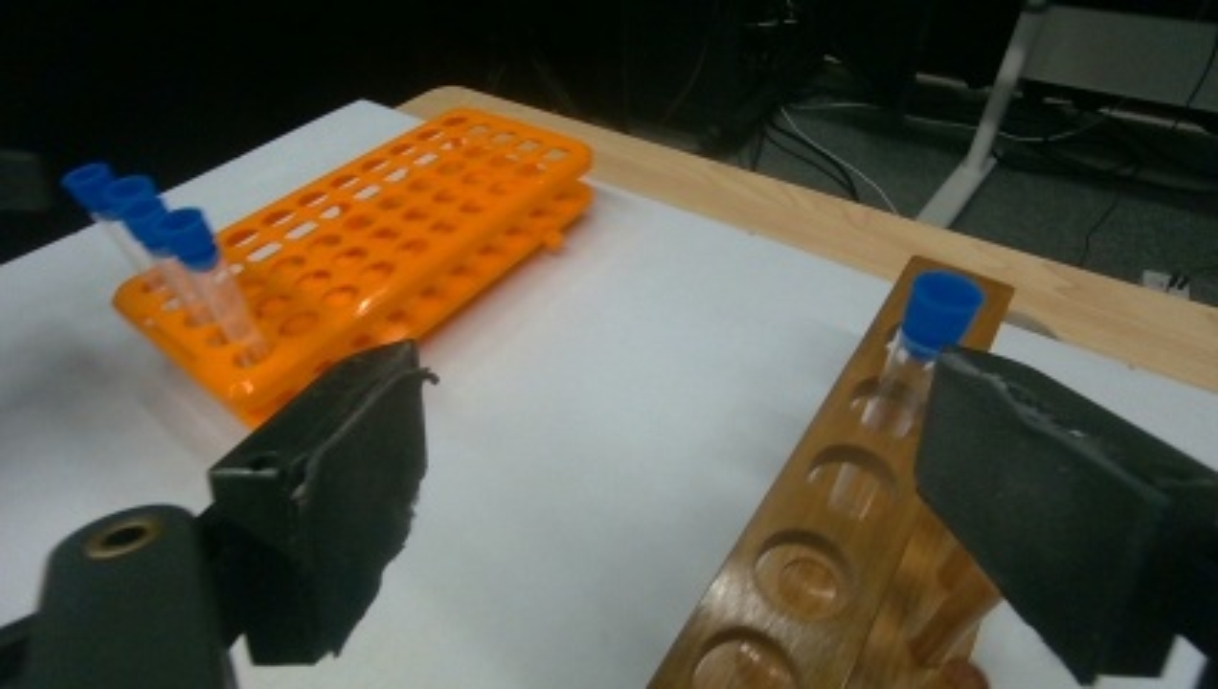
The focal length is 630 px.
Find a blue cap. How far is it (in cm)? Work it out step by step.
Location: (946, 297)
Endpoints: (917, 351), (956, 274)
Span in pixels = sqrt((956 - 917)**2 + (351 - 274)**2) = 86 px
True span ~ 2.1 cm
Depth = focal length * true span / span in pixels = 630 * 2.1 / 86 = 15.4 cm
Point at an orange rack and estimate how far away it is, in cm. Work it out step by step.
Location: (383, 245)
Endpoints: (176, 360), (582, 144)
Span in pixels = sqrt((582 - 176)**2 + (360 - 144)**2) = 460 px
True span ~ 24.1 cm
Depth = focal length * true span / span in pixels = 630 * 24.1 / 460 = 33.0 cm
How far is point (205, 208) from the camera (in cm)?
45.3
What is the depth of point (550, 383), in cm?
30.9
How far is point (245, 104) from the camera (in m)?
1.080
